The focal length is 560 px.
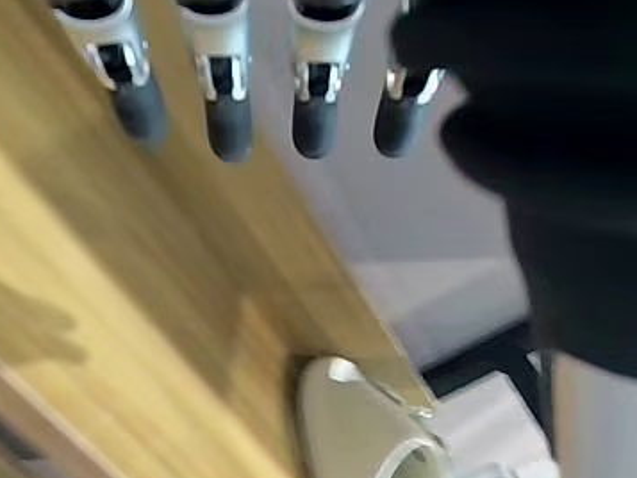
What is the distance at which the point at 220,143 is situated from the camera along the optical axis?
192 mm

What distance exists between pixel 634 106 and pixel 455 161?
2.2 cm

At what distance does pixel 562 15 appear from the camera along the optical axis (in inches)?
2.29

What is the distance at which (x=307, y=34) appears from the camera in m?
0.143

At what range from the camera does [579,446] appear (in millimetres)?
98

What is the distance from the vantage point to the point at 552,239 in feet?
0.249

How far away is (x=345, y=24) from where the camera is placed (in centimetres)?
14.0

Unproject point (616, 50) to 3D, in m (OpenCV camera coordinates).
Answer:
(0.027, -0.017, 0.057)

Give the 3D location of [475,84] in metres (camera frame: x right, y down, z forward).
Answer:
(0.018, -0.017, 0.069)

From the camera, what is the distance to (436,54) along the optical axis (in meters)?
0.070

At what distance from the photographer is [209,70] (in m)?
0.153

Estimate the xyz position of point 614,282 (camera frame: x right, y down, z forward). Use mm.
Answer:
(38, 6, 75)

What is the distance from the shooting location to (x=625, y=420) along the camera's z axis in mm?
88
